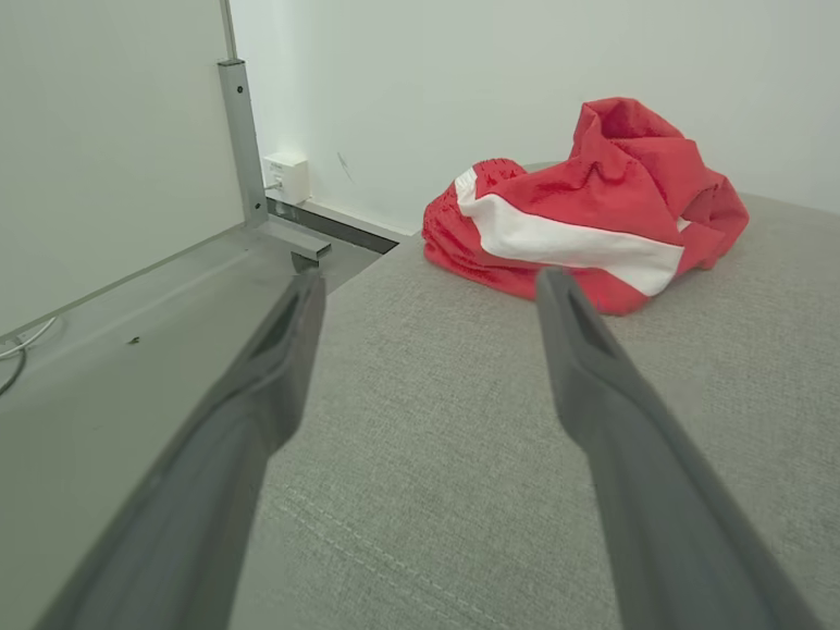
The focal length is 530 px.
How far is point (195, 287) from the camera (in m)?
1.01
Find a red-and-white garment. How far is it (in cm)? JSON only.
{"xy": [597, 194], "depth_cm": 31.6}
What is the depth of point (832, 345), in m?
0.29
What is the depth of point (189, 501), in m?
0.06
